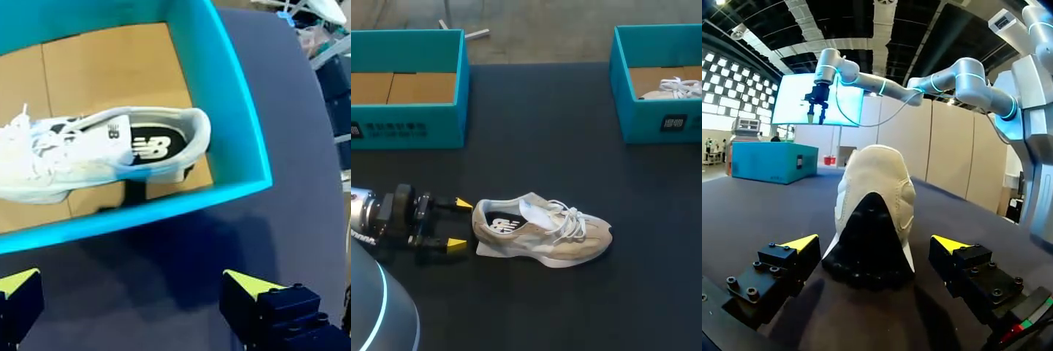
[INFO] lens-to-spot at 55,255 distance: 12 inches.
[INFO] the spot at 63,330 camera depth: 12 inches.
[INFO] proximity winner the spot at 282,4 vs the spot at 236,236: The spot at 236,236.
